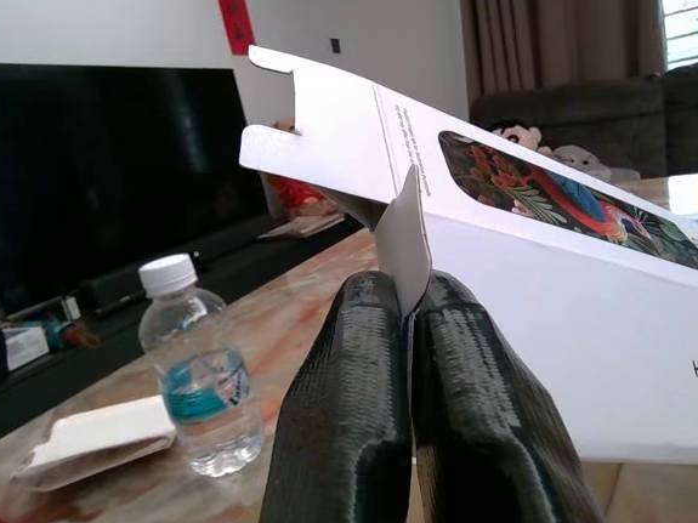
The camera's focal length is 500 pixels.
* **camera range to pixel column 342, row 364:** 64 millimetres
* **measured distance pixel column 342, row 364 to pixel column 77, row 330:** 1151 millimetres
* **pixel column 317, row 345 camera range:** 72 millimetres
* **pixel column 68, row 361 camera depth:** 1026 millimetres
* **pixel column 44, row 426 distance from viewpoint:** 442 millimetres
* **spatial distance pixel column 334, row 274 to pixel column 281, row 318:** 136 millimetres
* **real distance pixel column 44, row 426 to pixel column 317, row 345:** 473 millimetres
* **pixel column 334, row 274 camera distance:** 666 millimetres
